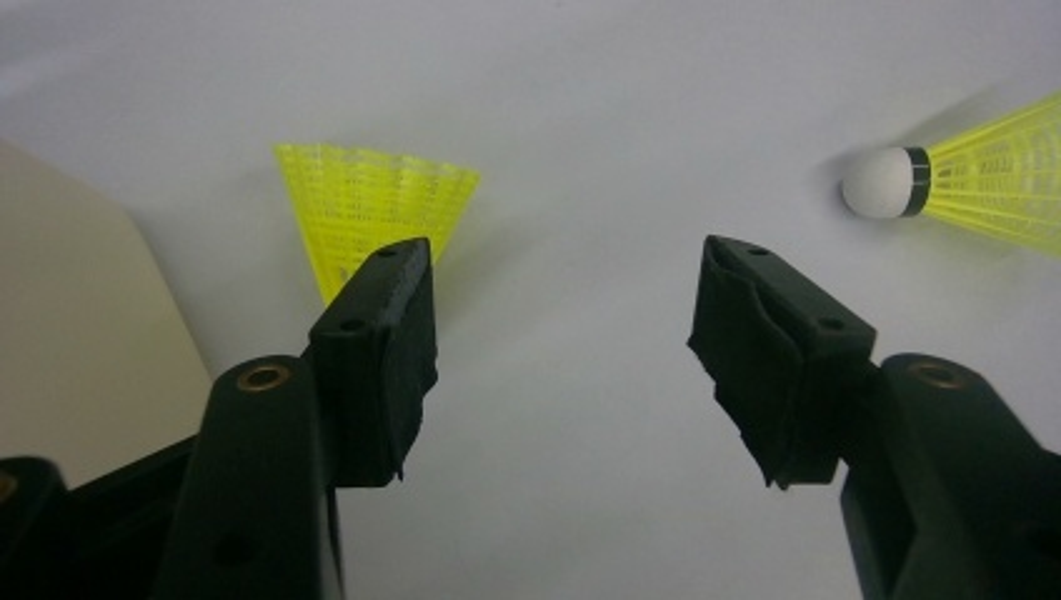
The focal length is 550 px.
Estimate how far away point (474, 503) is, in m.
0.19
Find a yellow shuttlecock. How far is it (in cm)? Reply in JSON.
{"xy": [374, 198], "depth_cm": 15.3}
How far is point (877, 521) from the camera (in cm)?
6.6
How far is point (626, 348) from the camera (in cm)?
20.5
